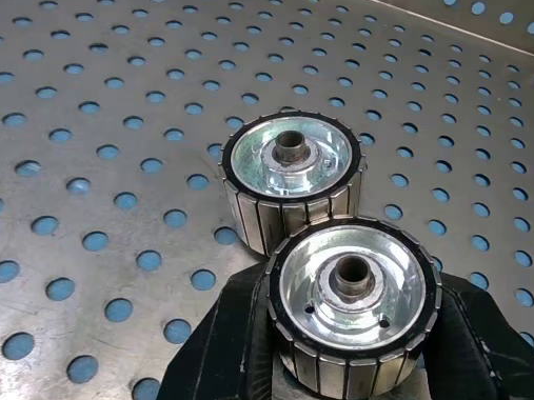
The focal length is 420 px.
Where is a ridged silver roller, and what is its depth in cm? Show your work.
Position in the image: (294, 164)
Opposite edges: (230, 202), (358, 142)
Size in pixels = √((358 - 230)² + (202 - 142)²) = 141 px
Real size ≈ 3.8 cm
Depth = focal length · real size / size in pixels = 420 · 3.8 / 141 = 11.3 cm
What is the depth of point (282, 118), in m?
0.118
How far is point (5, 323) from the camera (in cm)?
10.6
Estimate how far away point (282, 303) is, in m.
0.088
